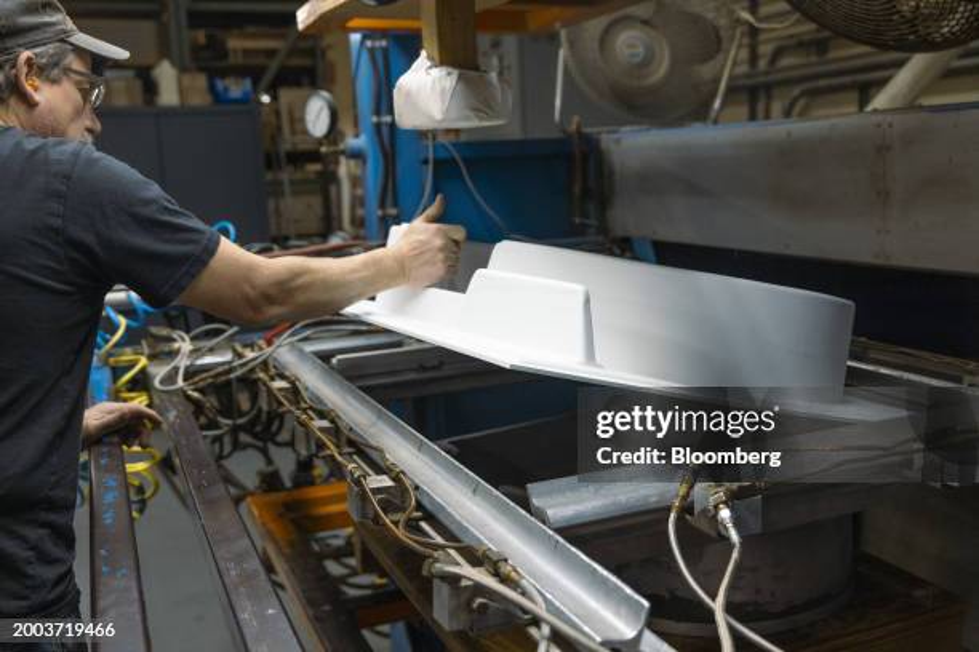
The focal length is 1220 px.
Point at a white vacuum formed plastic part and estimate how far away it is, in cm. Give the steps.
Pixel: (626, 325)
Opposite edges: (352, 306), (847, 344)
Span in pixels = sqrt((847 - 352)**2 + (344 - 306)**2) = 496 px
Actual span ~ 85.0 cm
Depth = focal length * actual span / span in pixels = 1220 * 85.0 / 496 = 209.1 cm
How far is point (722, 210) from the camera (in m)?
2.797
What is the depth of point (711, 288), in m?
2.078
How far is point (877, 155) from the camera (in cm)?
241.0
